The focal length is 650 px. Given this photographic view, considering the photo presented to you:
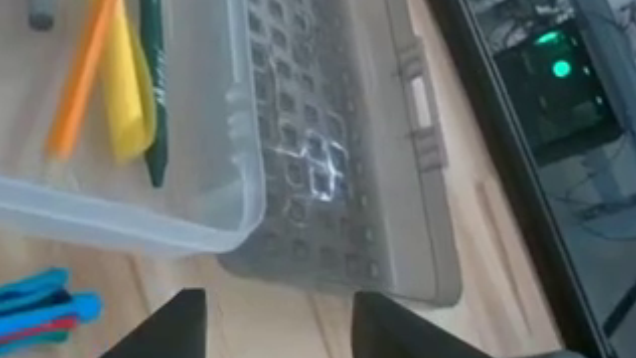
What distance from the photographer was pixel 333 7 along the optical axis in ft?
1.171

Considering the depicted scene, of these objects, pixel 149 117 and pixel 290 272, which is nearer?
pixel 149 117

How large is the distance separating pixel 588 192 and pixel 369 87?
3178mm

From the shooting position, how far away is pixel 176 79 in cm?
22.8

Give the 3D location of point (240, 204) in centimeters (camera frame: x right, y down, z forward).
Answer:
(-2.3, 0.7, 19.1)

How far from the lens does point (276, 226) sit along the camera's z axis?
0.840 ft

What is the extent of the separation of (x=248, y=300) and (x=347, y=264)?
0.059 metres

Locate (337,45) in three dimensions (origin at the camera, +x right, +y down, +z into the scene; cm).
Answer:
(0.8, -6.9, 34.4)

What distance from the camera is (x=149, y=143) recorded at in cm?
20.1

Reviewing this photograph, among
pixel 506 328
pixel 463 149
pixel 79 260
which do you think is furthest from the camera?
pixel 463 149

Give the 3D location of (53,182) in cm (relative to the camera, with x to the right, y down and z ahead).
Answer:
(-7.7, 0.1, 18.1)

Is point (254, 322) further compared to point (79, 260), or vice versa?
point (254, 322)

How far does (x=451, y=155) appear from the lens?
1.402 ft

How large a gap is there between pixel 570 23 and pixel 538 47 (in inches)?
5.55

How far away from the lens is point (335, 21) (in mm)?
353

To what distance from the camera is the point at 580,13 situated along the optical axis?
2.760 metres

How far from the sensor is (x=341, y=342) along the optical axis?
27.3 centimetres

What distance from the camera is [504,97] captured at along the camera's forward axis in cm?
48.3

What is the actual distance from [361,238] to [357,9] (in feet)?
0.452

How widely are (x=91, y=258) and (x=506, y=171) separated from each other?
34.7 cm

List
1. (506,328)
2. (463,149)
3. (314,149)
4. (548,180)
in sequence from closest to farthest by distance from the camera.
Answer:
(314,149) → (506,328) → (463,149) → (548,180)

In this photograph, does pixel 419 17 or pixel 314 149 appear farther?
pixel 419 17

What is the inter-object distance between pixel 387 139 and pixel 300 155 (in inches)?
2.54
